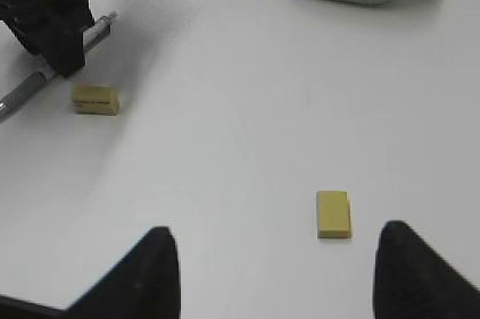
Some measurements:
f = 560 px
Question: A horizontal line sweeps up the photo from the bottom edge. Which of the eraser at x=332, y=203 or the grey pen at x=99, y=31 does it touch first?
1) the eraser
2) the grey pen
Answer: 1

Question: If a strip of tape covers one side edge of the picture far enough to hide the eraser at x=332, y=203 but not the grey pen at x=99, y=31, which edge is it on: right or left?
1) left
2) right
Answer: 2

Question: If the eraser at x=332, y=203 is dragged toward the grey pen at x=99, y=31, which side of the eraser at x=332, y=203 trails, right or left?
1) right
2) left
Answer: 1

